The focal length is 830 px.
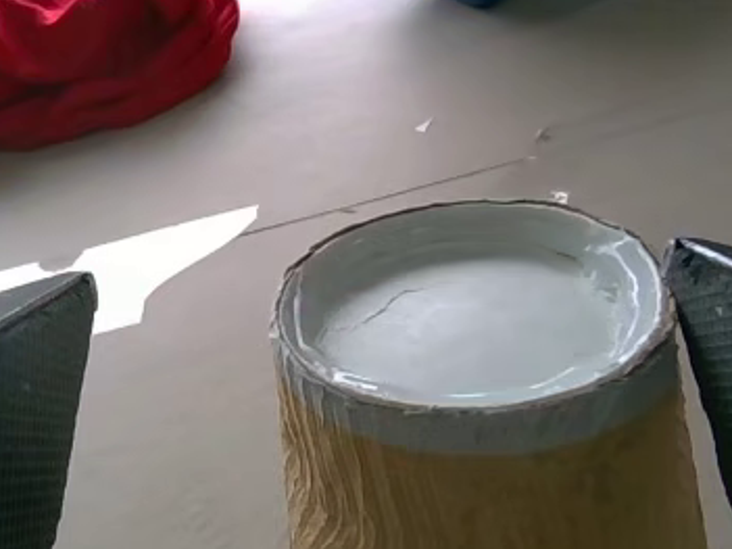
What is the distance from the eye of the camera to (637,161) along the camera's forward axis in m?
0.285

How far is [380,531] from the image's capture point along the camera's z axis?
0.292 feet

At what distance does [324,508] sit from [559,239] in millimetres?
46

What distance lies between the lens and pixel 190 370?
232mm

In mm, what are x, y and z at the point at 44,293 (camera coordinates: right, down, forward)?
(-35, 2, 87)

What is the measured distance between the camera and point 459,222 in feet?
0.373

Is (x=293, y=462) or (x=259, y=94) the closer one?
(x=293, y=462)

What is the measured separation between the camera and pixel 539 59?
378 millimetres

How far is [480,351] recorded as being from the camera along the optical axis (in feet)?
0.306

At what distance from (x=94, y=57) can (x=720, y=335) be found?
353 mm

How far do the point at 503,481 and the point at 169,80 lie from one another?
0.357 meters

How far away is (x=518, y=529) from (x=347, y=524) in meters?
0.019

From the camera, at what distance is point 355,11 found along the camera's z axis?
48.8 centimetres

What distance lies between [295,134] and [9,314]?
291 mm

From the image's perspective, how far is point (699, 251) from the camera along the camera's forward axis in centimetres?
9.7

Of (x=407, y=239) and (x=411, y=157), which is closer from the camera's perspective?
(x=407, y=239)

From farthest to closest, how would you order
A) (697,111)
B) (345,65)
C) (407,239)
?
(345,65), (697,111), (407,239)

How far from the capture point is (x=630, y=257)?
0.103 metres

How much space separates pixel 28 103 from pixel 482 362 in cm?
35.4

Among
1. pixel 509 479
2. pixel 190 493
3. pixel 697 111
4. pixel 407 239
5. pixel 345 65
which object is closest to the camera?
pixel 509 479

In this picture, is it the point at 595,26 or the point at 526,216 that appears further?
the point at 595,26

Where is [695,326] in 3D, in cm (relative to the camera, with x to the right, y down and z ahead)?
(3.7, 0.6, 9.6)

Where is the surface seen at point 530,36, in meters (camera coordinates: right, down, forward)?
(0.079, -0.116, 0.404)
